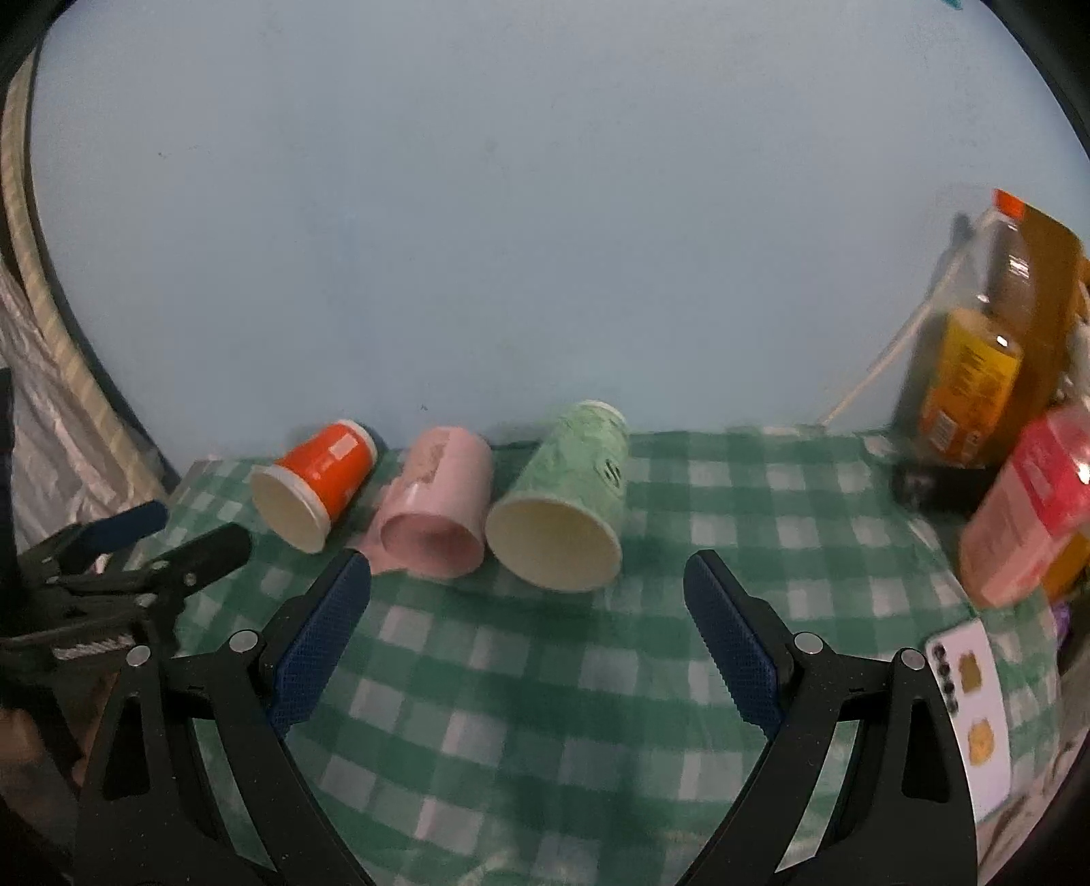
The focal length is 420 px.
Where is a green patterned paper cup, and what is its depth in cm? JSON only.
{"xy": [563, 501], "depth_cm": 22.5}
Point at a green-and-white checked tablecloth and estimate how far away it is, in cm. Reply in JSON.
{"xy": [546, 682], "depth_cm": 22.4}
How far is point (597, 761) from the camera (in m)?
0.180
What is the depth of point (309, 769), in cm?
18.1
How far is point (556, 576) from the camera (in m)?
0.274
